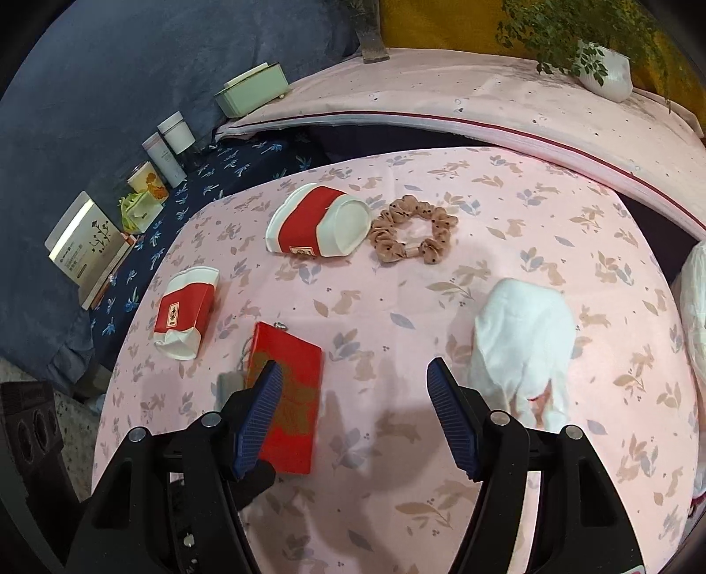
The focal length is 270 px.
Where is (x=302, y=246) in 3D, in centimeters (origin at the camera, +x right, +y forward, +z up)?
(-4.5, 23.0, 4.3)

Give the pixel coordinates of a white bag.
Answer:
[695, 300]

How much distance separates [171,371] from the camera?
23.5 cm

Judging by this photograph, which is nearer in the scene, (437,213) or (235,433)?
(235,433)

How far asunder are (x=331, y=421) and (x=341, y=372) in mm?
35

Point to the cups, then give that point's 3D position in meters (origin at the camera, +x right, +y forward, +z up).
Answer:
(188, 311), at (-0.161, 0.229, -0.015)

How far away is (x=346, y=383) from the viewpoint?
0.179 meters

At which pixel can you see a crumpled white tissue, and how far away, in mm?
(525, 336), 134 mm

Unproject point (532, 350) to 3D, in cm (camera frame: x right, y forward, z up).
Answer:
(10.0, 12.9, -3.0)

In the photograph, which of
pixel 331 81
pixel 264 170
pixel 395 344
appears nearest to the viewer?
pixel 395 344

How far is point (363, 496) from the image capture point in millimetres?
134

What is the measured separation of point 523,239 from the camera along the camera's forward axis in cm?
19.8

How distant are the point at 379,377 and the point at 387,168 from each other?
244 millimetres

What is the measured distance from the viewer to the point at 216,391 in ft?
0.658

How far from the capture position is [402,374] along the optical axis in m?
0.171

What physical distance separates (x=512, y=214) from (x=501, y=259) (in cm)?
5.8

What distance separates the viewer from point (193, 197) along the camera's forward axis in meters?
0.533

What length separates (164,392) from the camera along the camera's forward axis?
0.222 metres

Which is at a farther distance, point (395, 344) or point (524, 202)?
point (524, 202)

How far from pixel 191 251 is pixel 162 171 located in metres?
0.495

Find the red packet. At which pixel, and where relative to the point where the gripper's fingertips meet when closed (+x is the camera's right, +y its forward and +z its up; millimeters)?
(291, 389), offset (-40, 29, -20)
